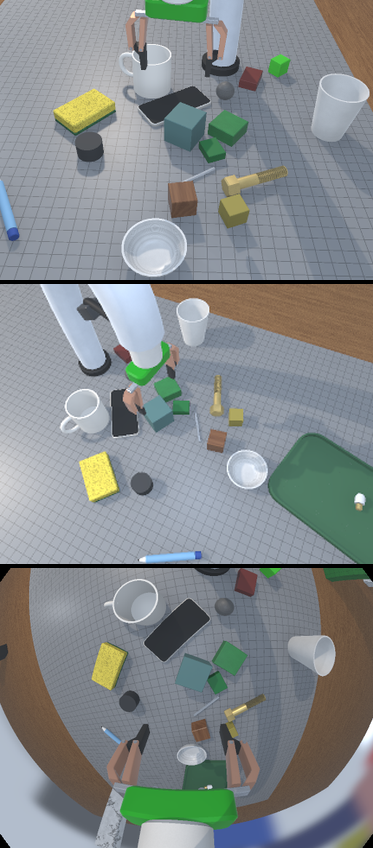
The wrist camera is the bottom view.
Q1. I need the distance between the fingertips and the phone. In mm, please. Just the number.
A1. 207

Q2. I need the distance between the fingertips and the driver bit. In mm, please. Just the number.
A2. 185

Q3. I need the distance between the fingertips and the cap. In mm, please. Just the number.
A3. 201

